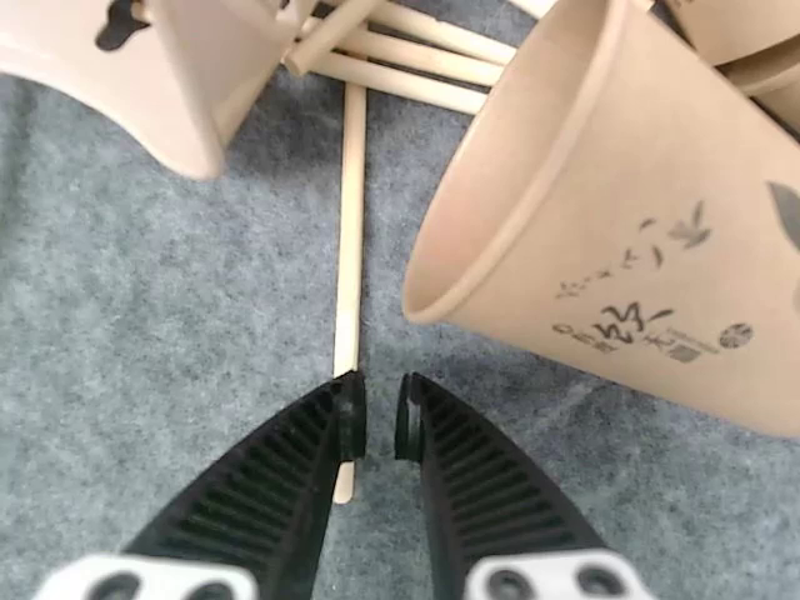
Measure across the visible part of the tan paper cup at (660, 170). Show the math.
Real size ≈ 5.7 cm
Edge pixels: (596, 373), (696, 57)
Size in pixels = √((696 - 596)² + (373 - 57)²) = 331 px
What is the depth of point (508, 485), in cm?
9.3
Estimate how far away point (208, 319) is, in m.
0.138
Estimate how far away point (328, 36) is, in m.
0.133
